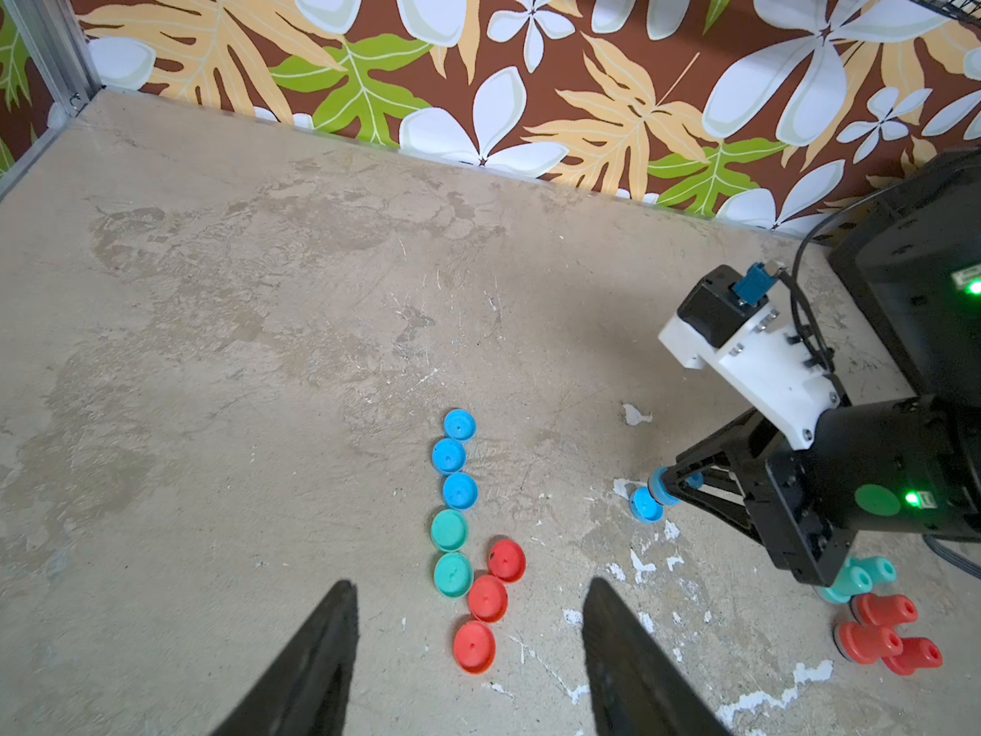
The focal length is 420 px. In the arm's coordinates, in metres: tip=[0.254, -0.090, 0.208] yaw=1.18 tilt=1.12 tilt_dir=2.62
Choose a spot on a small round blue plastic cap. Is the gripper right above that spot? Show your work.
Small round blue plastic cap: at (461, 490)
Going straight down, the gripper lands at: (390, 659)
Offset right in the picture ≈ 0.041 m
Offset up in the picture ≈ 0.099 m
Picture right, in the arm's axes = (cos(yaw), sin(yaw)) = (cos(1.18), sin(1.18)) = (0.381, 0.925)
Picture up, in the arm's axes = (-sin(yaw), cos(yaw)) = (-0.925, 0.381)
Move = offset right × picture right + offset up × picture up = 0.041 × (0.381, 0.925) + 0.099 × (-0.925, 0.381) = (-0.076, 0.076) m
New position = tip + move = (0.254, -0.090) + (-0.076, 0.076) = (0.178, -0.014) m
Distance to move = √((-0.076)² + 0.076²) = 0.107 m
Lined up (within 0.02 m)? 0.107 ≥ 0.02, so no
